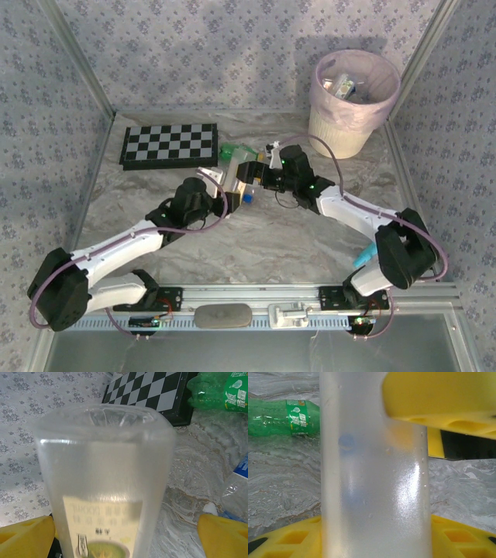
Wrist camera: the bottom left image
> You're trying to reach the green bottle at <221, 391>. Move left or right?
The green bottle at <221, 391>? right.
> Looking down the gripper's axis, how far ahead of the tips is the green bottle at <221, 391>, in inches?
Approximately 6.2 in.
